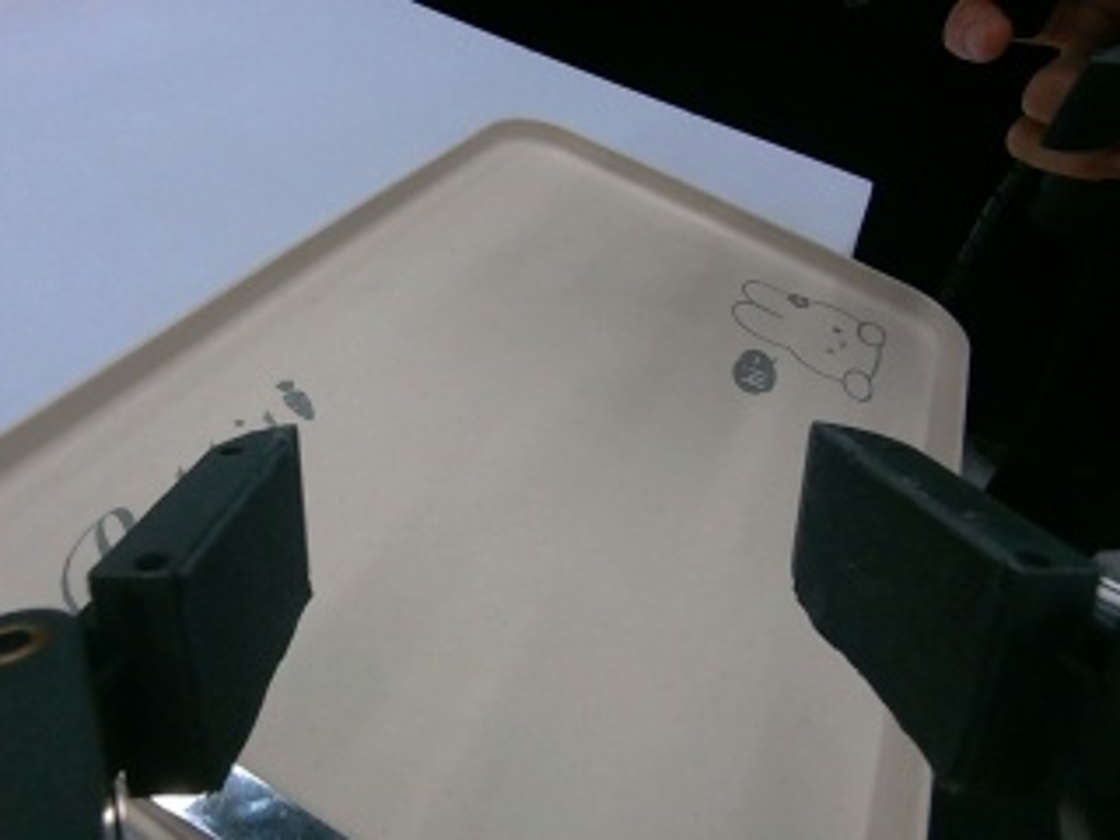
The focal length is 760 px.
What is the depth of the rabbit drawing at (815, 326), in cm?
35.4
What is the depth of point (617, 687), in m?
0.216
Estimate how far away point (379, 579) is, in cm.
22.3
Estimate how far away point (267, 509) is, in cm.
8.5
